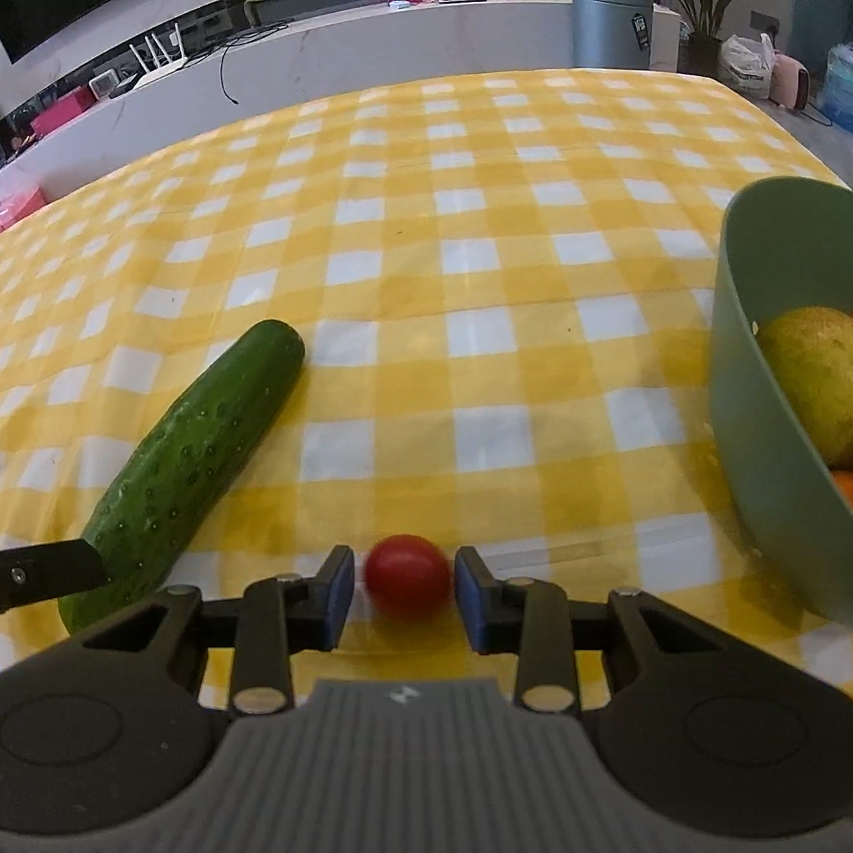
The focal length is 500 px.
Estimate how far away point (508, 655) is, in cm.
14.6
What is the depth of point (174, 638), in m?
0.067
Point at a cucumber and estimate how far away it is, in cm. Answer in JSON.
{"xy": [190, 453], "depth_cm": 17.7}
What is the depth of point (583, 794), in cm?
3.9
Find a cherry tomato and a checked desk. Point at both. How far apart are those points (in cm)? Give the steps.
Cherry tomato: at (407, 576), depth ~ 13.2 cm
Checked desk: at (479, 263), depth ~ 24.3 cm
Offset in the image plane ~ 13.5 cm
Depth offset = 24.3 - 13.2 = 11.1 cm
Straight-line distance = sqrt(offset in the image plane**2 + depth offset**2) = sqrt(13.5**2 + 11.1**2) = 17.5 cm
